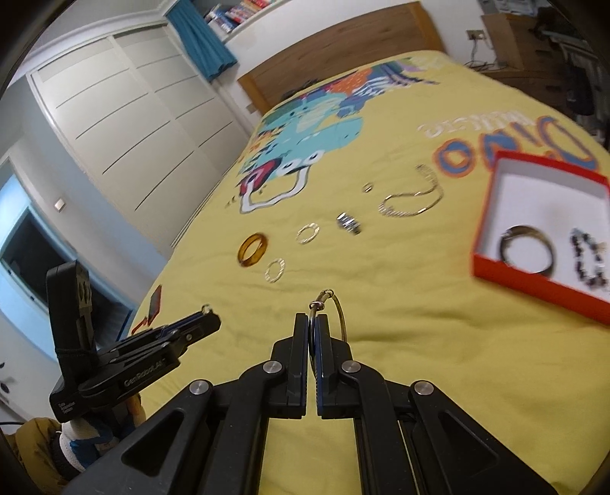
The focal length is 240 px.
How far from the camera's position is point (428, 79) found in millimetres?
706

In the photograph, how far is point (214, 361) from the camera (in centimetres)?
33.2

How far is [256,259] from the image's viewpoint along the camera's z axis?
1.422ft

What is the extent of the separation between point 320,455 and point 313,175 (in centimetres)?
51.7

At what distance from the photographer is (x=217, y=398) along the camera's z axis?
0.065 m

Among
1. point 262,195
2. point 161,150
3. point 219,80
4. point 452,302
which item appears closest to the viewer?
point 452,302

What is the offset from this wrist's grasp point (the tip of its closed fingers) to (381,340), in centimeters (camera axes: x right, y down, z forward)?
(7.0, 4.5, 9.1)

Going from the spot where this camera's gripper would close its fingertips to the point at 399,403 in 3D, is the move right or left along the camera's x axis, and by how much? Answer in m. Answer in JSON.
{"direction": "right", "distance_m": 0.028}

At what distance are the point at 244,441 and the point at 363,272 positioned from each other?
25.6cm

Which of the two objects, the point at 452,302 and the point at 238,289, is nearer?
the point at 452,302

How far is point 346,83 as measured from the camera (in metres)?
1.062

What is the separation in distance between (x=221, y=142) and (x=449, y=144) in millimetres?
1738

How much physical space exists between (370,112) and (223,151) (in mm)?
1349

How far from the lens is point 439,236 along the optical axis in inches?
10.03

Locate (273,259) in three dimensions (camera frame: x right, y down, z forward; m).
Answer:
(-0.063, -0.002, 0.402)

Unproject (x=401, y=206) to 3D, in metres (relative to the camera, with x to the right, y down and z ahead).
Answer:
(0.130, -0.076, 0.315)

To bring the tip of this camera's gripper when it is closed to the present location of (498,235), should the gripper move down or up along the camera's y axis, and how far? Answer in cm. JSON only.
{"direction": "up", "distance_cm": 6.4}

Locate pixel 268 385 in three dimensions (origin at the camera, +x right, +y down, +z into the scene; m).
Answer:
(-0.014, 0.042, 0.070)

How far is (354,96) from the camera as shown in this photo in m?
0.945

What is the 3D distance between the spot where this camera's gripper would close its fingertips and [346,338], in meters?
0.127

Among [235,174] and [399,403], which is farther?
[235,174]

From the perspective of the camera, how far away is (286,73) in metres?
1.369

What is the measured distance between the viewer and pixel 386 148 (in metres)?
0.438

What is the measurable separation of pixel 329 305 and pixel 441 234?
163 mm

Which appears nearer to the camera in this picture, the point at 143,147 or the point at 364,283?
the point at 364,283

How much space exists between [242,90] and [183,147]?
809 millimetres

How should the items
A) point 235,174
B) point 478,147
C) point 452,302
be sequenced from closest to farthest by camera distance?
point 452,302 < point 478,147 < point 235,174
